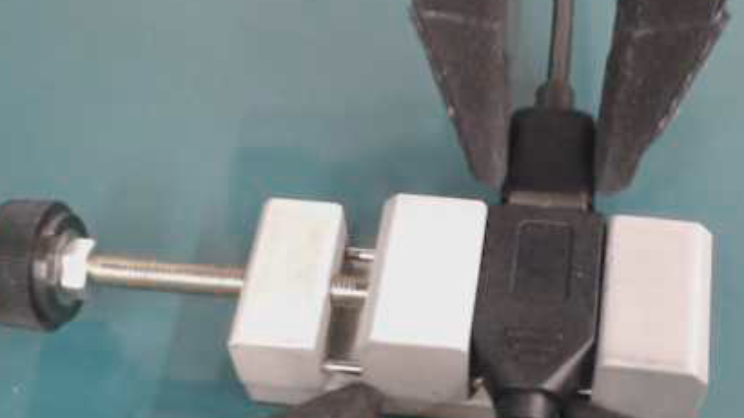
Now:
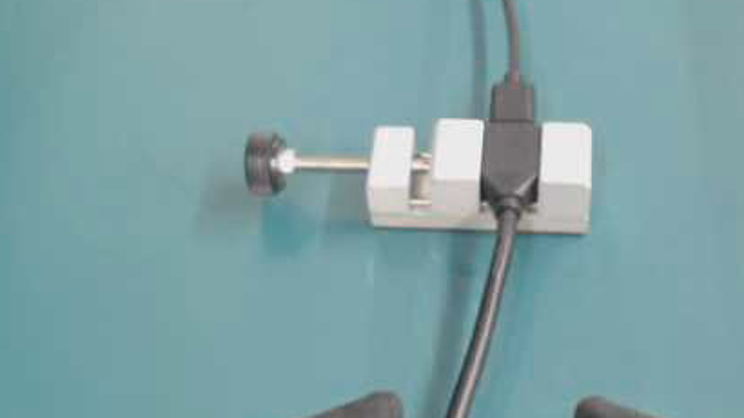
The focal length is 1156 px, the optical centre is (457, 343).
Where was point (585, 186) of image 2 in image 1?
[695, 376]
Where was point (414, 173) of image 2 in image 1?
[336, 310]
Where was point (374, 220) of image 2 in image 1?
[253, 392]
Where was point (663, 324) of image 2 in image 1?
out of view
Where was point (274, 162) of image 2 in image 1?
[44, 268]
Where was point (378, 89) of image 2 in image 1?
[297, 86]
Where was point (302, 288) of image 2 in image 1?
out of view
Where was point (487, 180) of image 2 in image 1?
[484, 348]
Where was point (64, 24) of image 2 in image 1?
out of view
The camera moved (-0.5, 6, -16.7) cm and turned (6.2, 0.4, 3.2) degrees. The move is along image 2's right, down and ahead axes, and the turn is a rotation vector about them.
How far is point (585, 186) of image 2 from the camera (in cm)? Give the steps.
Same point in image 1: (695, 376)
Lens distortion: small
Without the rotation = (695, 376) rotated by (-6.2, -0.4, -3.2) degrees = (694, 489)
Parallax in y = 489 - 186 = 303 px
Pixels from centre = 489 - 343 = 146 px
Depth = (focal length · move down - pixels from centre · move ahead) / parallax = (1156 · 6 - 146 · (-16.7)) / 303 = (6936 - (-2438.2)) / 303 = 9374.2 / 303 = 30.9 cm
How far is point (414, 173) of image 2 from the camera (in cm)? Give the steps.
Same point in image 1: (336, 310)
Lens distortion: small
Without the rotation = (336, 310) rotated by (-6.2, -0.4, -3.2) degrees = (329, 442)
Parallax in y = 442 - 173 = 269 px
Pixels from centre = 442 - 343 = 99 px
Depth = (focal length · move down - pixels from centre · move ahead) / parallax = (1156 · 6 - 99 · (-16.7)) / 269 = (6936 - (-1653.3)) / 269 = 8589.3 / 269 = 31.9 cm
